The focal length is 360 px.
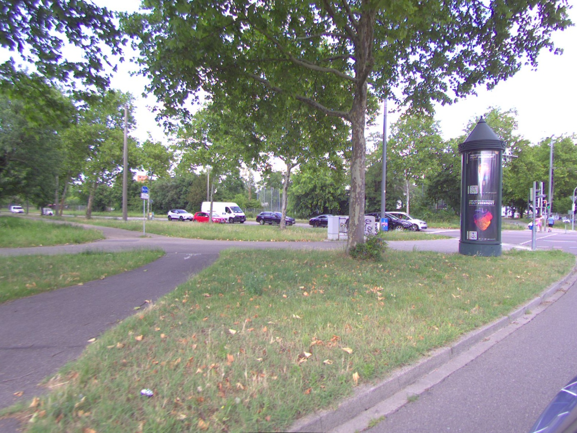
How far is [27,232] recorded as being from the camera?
553 inches

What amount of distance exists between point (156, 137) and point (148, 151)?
1.83 m

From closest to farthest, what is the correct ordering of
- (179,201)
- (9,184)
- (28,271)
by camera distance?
(28,271), (9,184), (179,201)

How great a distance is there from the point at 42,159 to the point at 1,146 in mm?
1803

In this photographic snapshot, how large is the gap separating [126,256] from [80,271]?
3205 millimetres

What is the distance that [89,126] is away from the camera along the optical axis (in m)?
38.5

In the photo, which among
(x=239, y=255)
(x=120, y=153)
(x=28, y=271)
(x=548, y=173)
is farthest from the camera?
(x=548, y=173)

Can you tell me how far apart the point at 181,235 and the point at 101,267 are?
13269mm

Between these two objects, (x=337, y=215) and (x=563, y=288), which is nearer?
(x=563, y=288)

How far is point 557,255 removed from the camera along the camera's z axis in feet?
42.6

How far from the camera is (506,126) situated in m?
42.4

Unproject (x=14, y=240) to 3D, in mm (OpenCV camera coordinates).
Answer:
(-10210, 873, 13280)

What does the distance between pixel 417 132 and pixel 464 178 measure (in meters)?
35.5

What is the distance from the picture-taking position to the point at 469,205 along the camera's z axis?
1429 cm

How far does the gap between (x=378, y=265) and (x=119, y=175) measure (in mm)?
37759

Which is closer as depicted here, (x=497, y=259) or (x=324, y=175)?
(x=497, y=259)

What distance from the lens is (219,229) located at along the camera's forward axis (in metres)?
24.0

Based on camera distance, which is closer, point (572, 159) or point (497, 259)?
point (497, 259)

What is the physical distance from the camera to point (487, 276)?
26.7ft

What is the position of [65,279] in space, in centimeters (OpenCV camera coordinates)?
(-429, 117, 686)

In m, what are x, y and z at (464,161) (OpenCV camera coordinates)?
(7.16, -2.16, 14.62)

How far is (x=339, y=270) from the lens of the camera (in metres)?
8.36

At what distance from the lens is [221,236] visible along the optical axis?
2004 centimetres
